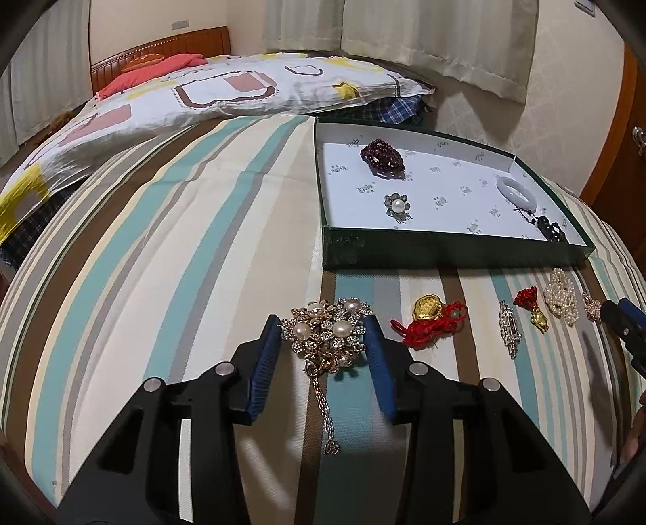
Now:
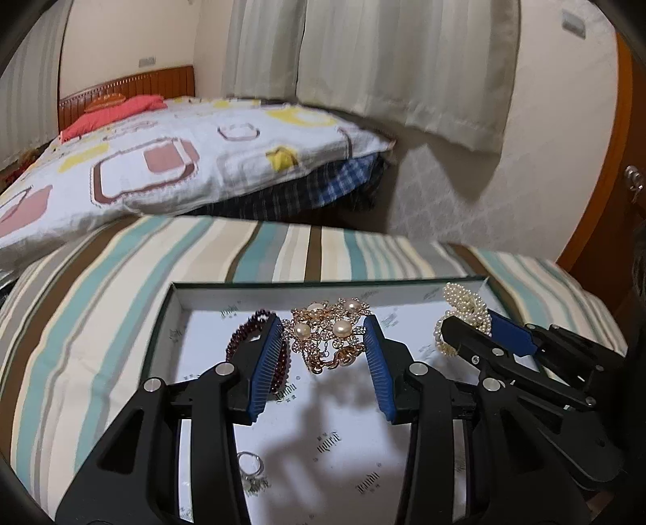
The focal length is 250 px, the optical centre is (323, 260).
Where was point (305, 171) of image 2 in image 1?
[364, 102]
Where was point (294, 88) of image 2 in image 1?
[340, 42]
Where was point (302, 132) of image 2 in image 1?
[357, 73]
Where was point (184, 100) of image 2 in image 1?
[223, 58]
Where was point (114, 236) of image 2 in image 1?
[220, 122]
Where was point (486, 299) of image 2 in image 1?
[517, 171]
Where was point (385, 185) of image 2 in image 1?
[426, 127]
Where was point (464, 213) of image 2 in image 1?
hidden
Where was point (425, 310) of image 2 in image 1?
[478, 166]
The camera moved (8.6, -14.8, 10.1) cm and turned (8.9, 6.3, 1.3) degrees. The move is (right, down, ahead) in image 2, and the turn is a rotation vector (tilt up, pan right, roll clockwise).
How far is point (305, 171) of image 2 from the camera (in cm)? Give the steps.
Match in image 1: (364, 102)
Lens distortion: too large to triangulate
Depth ≈ 61.8 cm
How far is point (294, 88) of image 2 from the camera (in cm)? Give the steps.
Match in image 1: (340, 42)
Lens distortion: too large to triangulate
Depth ≈ 96.4 cm
